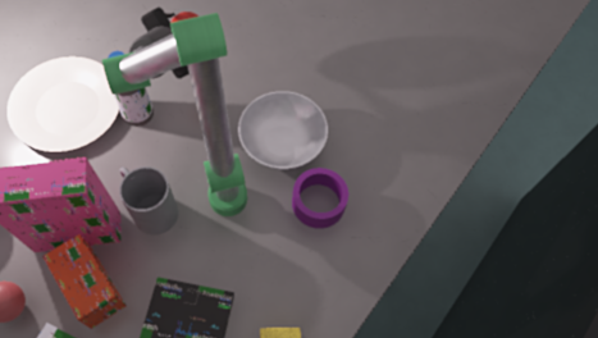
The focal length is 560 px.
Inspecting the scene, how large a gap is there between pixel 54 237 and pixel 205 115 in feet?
1.185

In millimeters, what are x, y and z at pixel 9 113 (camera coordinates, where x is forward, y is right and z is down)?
(1049, -558, -107)

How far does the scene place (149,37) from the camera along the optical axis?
85.8cm

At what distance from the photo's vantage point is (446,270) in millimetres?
1838

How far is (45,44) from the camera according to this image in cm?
115.6

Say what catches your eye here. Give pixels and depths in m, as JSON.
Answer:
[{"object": "mug", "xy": [146, 195], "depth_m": 1.001}, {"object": "plate", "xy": [62, 104], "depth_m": 1.087}]

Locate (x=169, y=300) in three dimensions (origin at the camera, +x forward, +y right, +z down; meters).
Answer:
(0.908, -0.215, 0.219)

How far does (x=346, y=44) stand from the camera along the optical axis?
119.2cm

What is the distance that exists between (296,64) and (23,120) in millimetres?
552

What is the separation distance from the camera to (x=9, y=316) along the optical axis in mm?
859

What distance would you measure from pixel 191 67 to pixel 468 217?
4.764 feet

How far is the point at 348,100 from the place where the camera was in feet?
3.699

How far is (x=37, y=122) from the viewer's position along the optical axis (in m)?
1.065

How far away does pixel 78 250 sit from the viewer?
2.896ft
